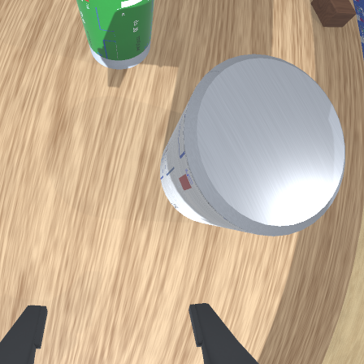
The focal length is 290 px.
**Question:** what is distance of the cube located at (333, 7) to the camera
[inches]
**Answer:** 8.8 in

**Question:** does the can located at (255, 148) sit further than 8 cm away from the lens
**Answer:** yes

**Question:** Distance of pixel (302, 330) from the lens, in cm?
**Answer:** 21.9 cm

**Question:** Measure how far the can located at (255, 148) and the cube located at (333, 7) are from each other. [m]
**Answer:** 0.228 m

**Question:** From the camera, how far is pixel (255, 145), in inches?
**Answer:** 4.2 in

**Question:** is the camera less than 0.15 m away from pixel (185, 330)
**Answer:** no

